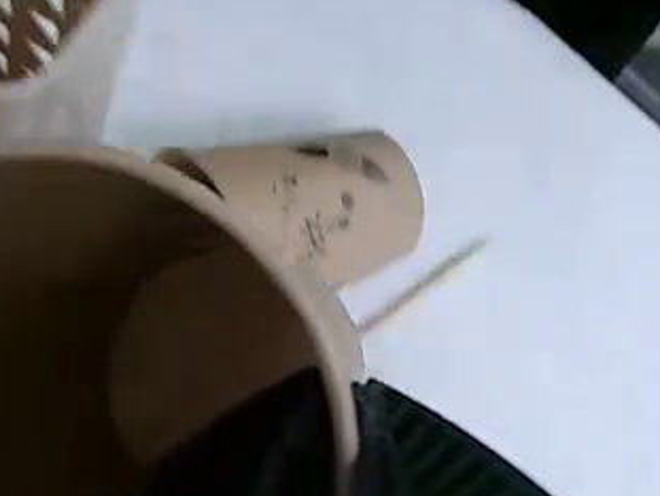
The spot at pixel 516,45 appears at a camera distance of 46 centimeters.
The single chopstick at 421,287 appears at a camera distance of 39 centimeters.
In this image, the depth of the spot at pixel 223,98 is roughly 40 centimeters.
Along the camera's viewing axis, the spot at pixel 73,43 is 21 centimeters out.
The camera is separated from the spot at pixel 391,151 by 35 centimeters.
Going straight from the spot at pixel 641,299 to the single chopstick at 421,287 covers 11 centimeters.
The spot at pixel 641,299 is at a depth of 43 centimeters.
Along the camera's viewing axis, the spot at pixel 289,450 is 12 centimeters out.
